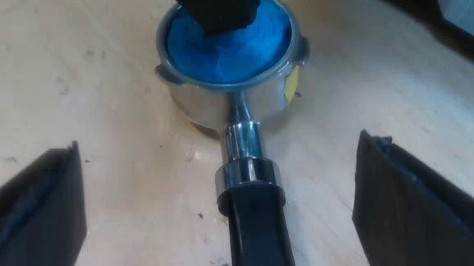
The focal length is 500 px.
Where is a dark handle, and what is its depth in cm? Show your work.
Position in the image: (253, 206)
Endpoints: (229, 230), (285, 222)
Size in pixels = sqrt((285 - 229)**2 + (230 - 222)**2) = 57 px
Actual size ~ 2.0 cm
Distance from the camera = focal length * actual size / size in pixels = 500 * 2.0 / 57 = 17.5 cm
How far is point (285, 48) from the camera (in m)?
0.199
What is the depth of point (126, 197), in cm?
21.0
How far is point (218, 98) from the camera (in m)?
0.197
